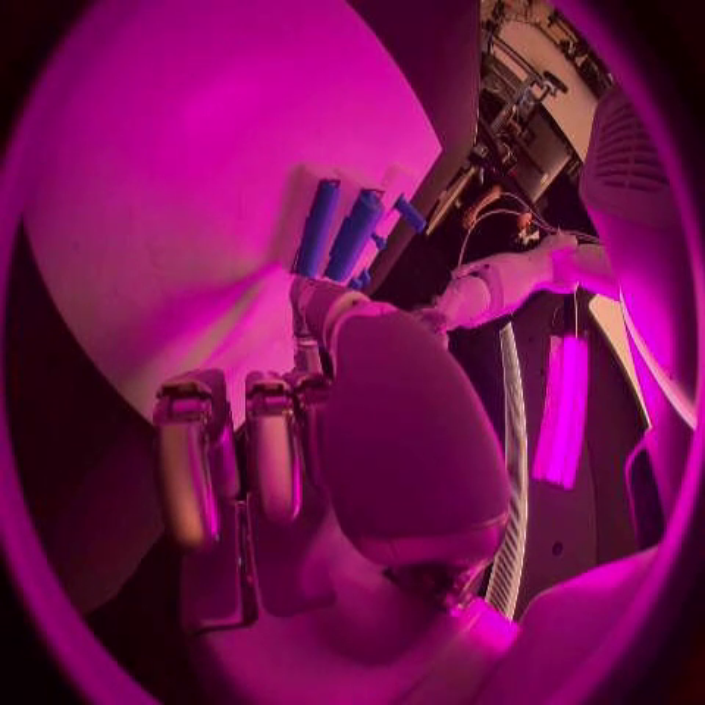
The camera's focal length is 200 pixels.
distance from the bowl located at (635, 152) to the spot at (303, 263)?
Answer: This image doesn't seem to have a bowl in it.
At which pixel can you see any bars, and how far away, in centimeters?
Answer: (354, 235), 12.9 cm
